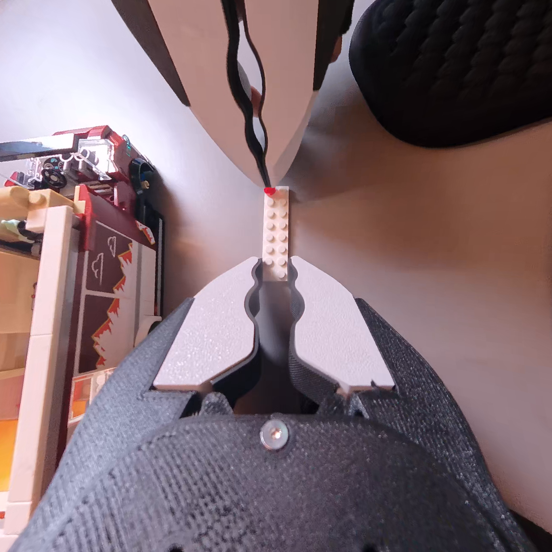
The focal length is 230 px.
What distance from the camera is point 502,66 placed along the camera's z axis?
0.464 ft

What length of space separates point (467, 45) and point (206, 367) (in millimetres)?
237

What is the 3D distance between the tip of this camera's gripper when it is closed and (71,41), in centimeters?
26.9

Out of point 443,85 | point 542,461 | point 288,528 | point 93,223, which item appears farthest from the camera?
point 443,85

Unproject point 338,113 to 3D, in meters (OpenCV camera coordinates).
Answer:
(0.045, -0.117, 0.167)

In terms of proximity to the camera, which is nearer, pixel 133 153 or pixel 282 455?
pixel 282 455

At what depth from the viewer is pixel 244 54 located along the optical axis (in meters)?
0.183

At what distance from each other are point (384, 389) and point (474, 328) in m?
0.108

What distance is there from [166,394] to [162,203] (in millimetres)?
141

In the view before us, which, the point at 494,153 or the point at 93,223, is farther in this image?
the point at 494,153

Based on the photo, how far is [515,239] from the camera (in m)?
0.140

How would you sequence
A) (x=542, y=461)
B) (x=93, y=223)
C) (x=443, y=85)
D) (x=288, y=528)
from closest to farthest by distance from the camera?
(x=288, y=528) < (x=93, y=223) < (x=542, y=461) < (x=443, y=85)

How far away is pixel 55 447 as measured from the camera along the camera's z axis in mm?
78

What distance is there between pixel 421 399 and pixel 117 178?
0.163m

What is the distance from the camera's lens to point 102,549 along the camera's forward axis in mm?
36

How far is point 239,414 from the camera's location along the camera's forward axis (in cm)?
13.5

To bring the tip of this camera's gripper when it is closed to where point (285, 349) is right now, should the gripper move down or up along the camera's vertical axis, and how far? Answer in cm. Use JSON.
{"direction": "down", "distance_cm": 5.3}

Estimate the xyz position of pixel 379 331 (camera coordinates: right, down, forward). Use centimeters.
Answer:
(3.6, 1.9, 8.0)

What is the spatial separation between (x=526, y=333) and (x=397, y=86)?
167mm

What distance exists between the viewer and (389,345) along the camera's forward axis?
0.075 meters

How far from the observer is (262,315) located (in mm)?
143

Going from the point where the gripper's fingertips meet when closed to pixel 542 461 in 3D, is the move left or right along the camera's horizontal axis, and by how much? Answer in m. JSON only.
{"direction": "right", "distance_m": 0.135}

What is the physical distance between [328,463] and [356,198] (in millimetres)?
146

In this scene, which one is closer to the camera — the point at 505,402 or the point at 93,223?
the point at 93,223

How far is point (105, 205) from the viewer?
11.0 cm

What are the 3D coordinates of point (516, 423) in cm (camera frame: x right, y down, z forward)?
(12.6, 7.7, 12.1)

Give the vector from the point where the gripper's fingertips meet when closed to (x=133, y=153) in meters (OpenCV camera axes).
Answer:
(-0.089, -0.068, 0.002)
